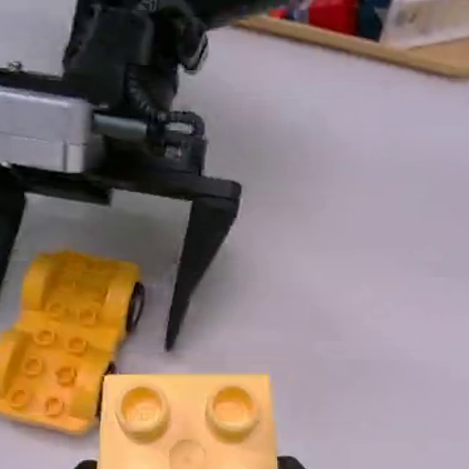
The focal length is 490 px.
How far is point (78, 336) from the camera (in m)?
0.240
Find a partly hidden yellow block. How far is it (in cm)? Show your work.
Location: (45, 366)
Edge pixels: (28, 422), (93, 258)
Size in pixels = sqrt((93 - 28)^2 + (422 - 258)^2) = 176 px
Actual size: about 9.0 cm
Depth = focal length * actual size / size in pixels = 490 * 9.0 / 176 = 25.1 cm
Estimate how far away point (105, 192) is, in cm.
26.4
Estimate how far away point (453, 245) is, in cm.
31.3
